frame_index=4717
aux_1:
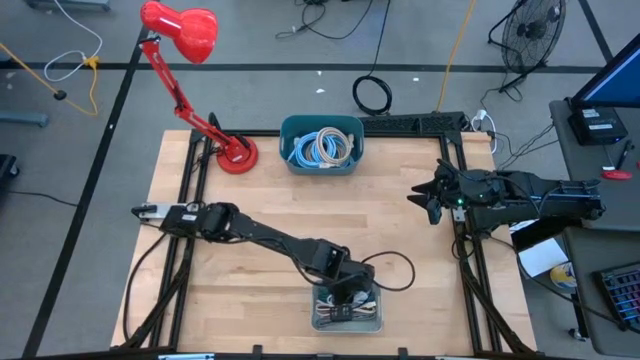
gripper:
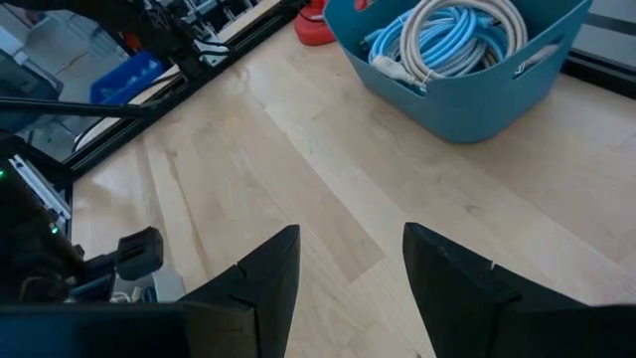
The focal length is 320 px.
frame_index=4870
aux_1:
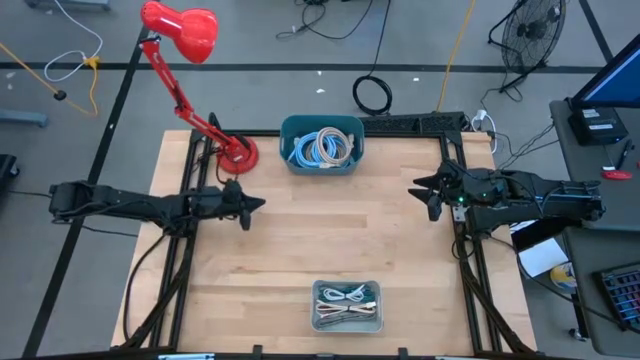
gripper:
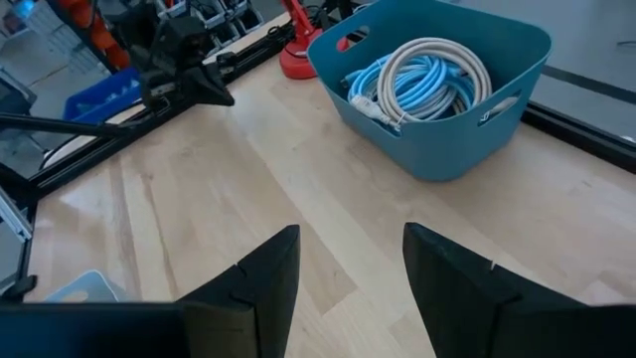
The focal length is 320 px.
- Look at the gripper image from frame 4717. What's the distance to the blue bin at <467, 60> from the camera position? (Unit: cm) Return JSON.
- {"answer_cm": 38.1}
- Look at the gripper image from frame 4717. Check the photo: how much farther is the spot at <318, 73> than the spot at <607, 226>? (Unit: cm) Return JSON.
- {"answer_cm": 28.8}
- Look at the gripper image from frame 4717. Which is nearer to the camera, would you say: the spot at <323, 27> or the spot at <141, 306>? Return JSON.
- {"answer": "spot at <141, 306>"}
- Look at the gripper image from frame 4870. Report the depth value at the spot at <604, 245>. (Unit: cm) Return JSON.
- {"answer_cm": 29.8}
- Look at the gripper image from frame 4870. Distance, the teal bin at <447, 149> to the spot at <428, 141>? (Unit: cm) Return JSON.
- {"answer_cm": 2.6}
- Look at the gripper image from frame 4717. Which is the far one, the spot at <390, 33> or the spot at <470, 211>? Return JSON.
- {"answer": "spot at <390, 33>"}
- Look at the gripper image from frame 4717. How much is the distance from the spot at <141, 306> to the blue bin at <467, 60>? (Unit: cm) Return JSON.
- {"answer_cm": 42.9}
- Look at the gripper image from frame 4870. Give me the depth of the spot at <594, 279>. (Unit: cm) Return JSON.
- {"answer_cm": 28.3}
